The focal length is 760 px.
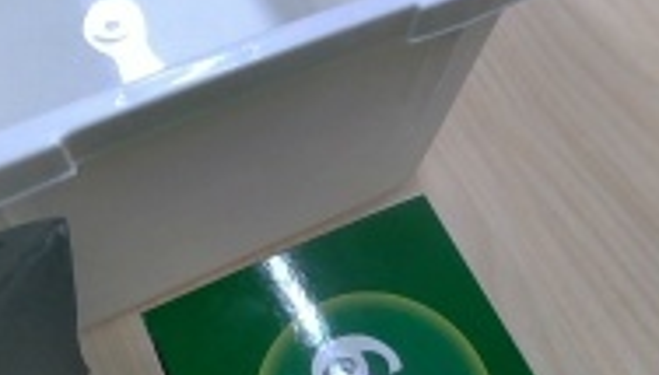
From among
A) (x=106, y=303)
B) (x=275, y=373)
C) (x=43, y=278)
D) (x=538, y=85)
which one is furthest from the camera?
(x=538, y=85)

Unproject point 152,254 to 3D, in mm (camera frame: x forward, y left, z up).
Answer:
(211, 49, -19)

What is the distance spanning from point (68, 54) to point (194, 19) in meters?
0.050

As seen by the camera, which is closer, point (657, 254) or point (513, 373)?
point (513, 373)

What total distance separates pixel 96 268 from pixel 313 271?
0.062 meters

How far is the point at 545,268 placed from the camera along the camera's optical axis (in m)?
0.270

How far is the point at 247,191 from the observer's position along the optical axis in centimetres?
20.4

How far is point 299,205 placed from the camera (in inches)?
9.34

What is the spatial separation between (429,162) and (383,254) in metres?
0.107

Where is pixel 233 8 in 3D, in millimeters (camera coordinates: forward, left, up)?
(305, 39, 71)

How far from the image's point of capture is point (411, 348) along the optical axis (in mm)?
173

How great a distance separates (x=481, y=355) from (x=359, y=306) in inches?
1.19

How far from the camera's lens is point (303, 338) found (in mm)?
171

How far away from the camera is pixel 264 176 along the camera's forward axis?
0.656 ft

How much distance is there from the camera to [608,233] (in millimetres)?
279

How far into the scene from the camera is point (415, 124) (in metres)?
0.221

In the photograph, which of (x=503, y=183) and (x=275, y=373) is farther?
(x=503, y=183)

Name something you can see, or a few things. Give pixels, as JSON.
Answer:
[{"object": "tub", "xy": [145, 78]}]
